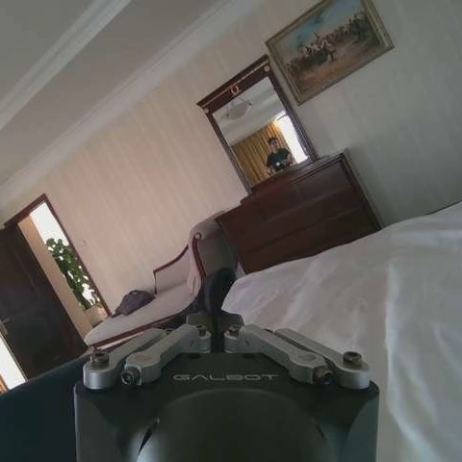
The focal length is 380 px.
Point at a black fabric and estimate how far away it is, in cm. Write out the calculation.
Position in the image: (137, 298)
Opposite edges: (115, 311), (148, 292)
Size in pixels = sqrt((148 - 115)^2 + (311 - 292)^2) = 38 px
True size ≈ 41.9 cm
Depth = focal length * true size / size in pixels = 380 * 41.9 / 38 = 419.0 cm
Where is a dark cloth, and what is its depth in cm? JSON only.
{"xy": [276, 161], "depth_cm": 336.1}
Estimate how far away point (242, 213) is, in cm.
316.9
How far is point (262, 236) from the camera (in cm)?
314.6
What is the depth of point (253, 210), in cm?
312.1
